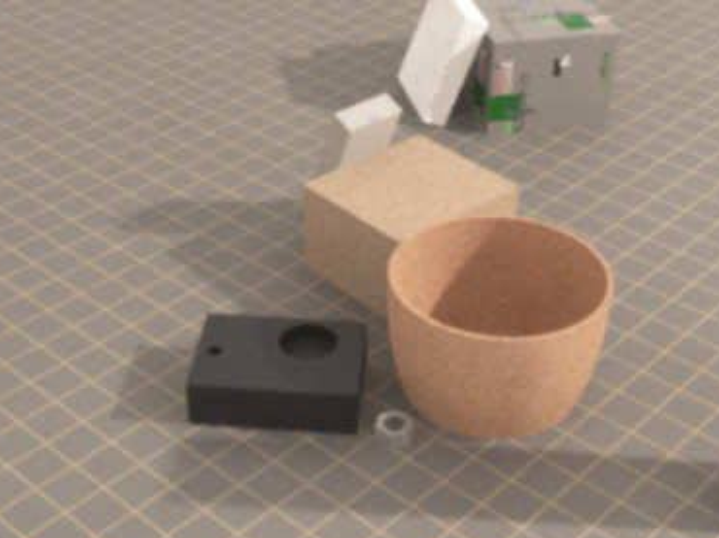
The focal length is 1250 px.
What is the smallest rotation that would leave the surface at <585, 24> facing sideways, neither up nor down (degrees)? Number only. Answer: 89
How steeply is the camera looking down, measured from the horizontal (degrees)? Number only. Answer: 34
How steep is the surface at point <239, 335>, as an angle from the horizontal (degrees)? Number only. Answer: 0
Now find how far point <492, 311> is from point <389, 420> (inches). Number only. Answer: 4.6
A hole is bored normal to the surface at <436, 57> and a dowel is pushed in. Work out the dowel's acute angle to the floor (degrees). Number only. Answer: 20
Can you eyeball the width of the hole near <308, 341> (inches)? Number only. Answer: 1.3
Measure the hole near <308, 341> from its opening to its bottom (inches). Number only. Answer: 0.4
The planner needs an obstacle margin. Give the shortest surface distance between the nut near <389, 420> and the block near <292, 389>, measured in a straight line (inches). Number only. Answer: 0.4
